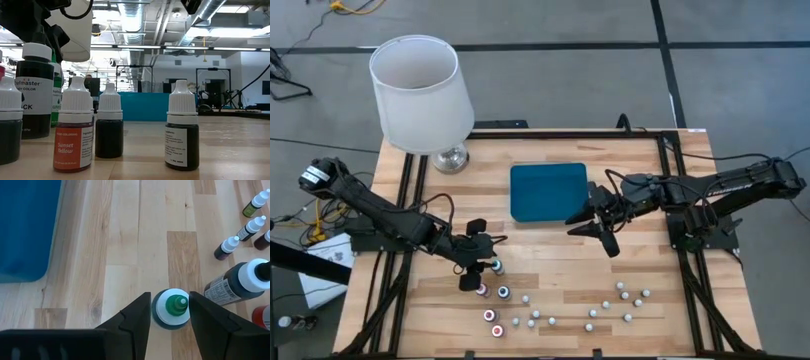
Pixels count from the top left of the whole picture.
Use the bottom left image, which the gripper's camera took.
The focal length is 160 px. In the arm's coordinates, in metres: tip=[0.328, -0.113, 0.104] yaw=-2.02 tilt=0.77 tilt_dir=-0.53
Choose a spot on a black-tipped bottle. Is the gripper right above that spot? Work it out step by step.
Black-tipped bottle: at (246, 280)
Going straight down, the gripper lands at: (170, 301)
Offset right in the picture ≈ 0.066 m
Offset up in the picture ≈ 0.020 m
Picture right, in the arm's axes = (cos(yaw), sin(yaw)) = (cos(-2.02), sin(-2.02)) = (-0.434, -0.901)
Picture up, in the arm's axes = (-sin(yaw), cos(yaw)) = (0.901, -0.434)
Move = offset right × picture right + offset up × picture up = 0.066 × (-0.434, -0.901) + 0.020 × (0.901, -0.434) = (-0.011, -0.068) m
Target = tip + move = (0.328, -0.113) + (-0.011, -0.068) = (0.317, -0.181) m
Distance to move = √((-0.011)² + (-0.068)²) = 0.069 m
Lined up (within 0.02 m)? 0.069 ≥ 0.02, so no
